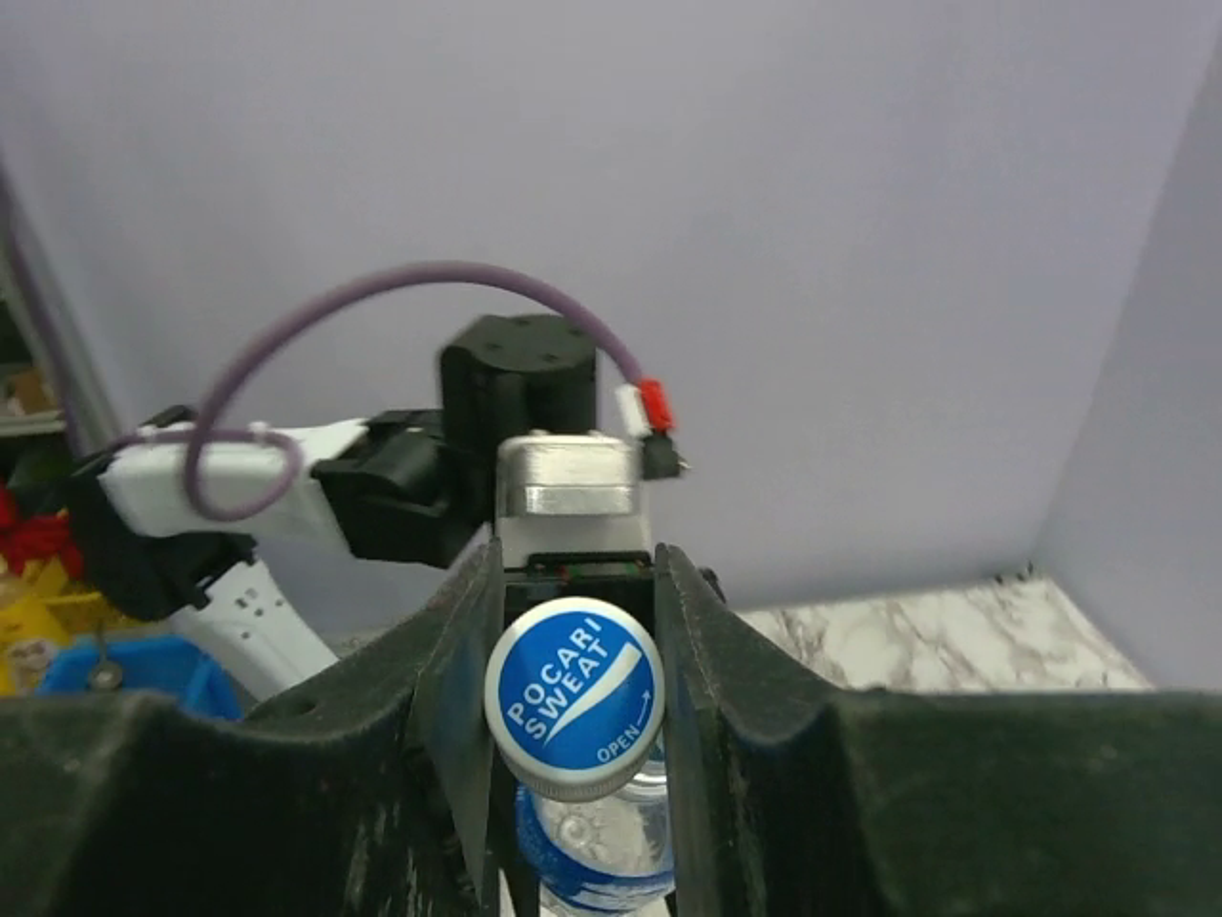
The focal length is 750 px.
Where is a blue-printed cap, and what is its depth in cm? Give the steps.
Location: (575, 702)
Edges: (574, 598), (574, 801)
Size in the image = 801 - 598 = 203 px
Real size ≈ 2.8 cm
Distance = focal length × real size / size in the image = 750 × 2.8 / 203 = 10.3 cm
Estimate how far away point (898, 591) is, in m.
0.98
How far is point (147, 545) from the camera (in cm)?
47.9
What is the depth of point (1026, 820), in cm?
3.0
